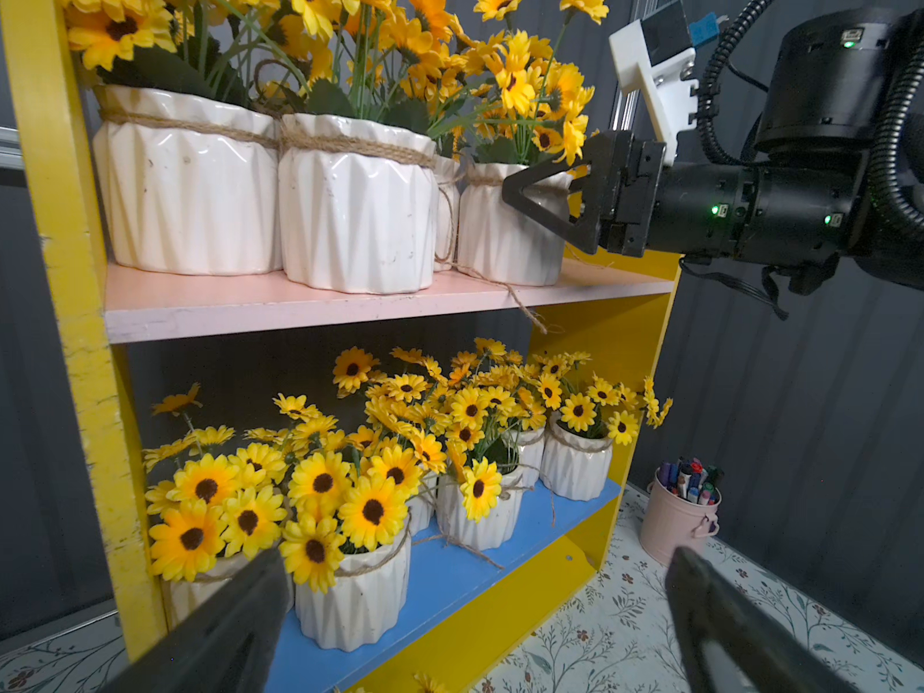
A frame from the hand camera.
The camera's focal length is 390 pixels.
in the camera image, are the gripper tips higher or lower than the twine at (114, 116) Lower.
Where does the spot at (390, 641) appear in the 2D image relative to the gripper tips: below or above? Below.
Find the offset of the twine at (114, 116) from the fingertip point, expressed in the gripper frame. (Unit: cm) Left by 16.9 cm, up by 9.6 cm, forward by 14.6 cm.
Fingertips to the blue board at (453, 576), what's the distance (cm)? Approx. 31.6 cm.
